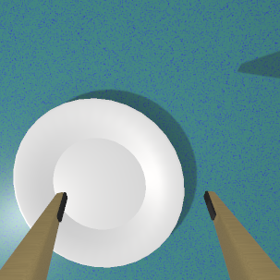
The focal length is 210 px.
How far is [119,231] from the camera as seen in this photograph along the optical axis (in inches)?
11.31

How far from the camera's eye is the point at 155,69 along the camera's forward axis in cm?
27.2

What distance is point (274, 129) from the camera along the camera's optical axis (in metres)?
0.264

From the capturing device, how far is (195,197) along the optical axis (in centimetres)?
28.0

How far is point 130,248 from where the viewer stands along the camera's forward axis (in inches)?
10.97

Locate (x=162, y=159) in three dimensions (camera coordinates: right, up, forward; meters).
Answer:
(0.027, -0.026, 0.265)

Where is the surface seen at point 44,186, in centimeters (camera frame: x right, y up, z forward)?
(-13.4, -6.7, 29.0)

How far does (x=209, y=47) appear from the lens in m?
0.264

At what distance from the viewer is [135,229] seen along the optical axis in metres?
0.282

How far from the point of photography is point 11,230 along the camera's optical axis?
1.018 ft

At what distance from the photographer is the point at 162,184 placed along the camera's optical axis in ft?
0.888

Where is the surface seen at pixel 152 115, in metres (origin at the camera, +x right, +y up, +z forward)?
(0.016, 0.028, 0.276)
